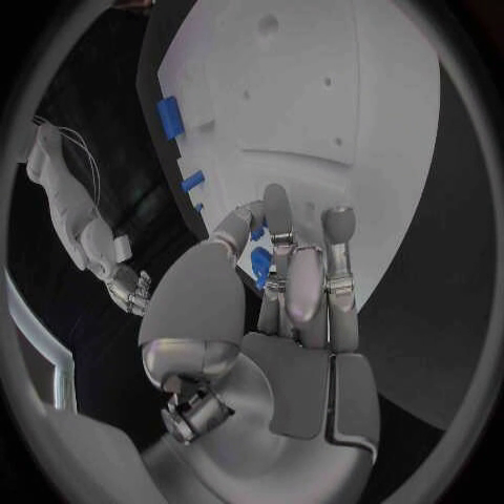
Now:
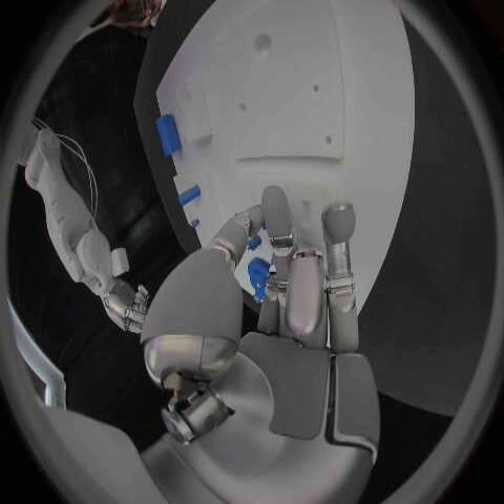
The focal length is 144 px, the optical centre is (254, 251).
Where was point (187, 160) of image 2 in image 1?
[191, 144]
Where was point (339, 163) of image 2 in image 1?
[349, 167]
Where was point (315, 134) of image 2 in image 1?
[324, 133]
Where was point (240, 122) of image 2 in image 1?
[244, 111]
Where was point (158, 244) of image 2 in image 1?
[163, 221]
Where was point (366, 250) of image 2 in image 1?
[369, 258]
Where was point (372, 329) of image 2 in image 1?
[368, 331]
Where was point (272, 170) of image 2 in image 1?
[277, 165]
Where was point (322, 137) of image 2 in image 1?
[332, 137]
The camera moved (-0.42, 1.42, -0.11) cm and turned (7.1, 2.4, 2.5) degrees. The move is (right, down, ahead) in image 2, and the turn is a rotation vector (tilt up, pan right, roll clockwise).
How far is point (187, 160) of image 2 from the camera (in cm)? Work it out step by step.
Same point in image 1: (191, 144)
Lens distortion: too large to triangulate
Depth by eye ~ 22.3 cm
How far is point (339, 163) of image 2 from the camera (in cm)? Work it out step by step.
Same point in image 1: (349, 167)
Lens distortion: too large to triangulate
Depth by eye ~ 8.9 cm
